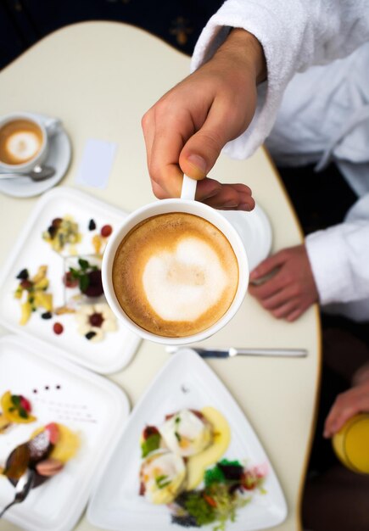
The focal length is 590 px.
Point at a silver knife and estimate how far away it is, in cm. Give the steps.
Position in the image: (243, 352)
Edges: (165, 349), (306, 354)
Size in the image = √((306 − 165)² + (354 − 349)²) = 141 px
Real size ≈ 18.8 cm
Distance from the camera = focal length × real size / size in the image = 590 × 18.8 / 141 = 78.7 cm
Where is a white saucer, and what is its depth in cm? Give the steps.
Position in the image: (252, 232)
Edges: (243, 211), (264, 259)
Size in the image = √((264 − 243)² + (259 − 211)²) = 52 px
Real size ≈ 7.1 cm
Distance from the camera = focal length × real size / size in the image = 590 × 7.1 / 52 = 80.6 cm
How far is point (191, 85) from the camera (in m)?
0.625
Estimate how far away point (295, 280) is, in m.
0.825
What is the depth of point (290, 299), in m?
0.789
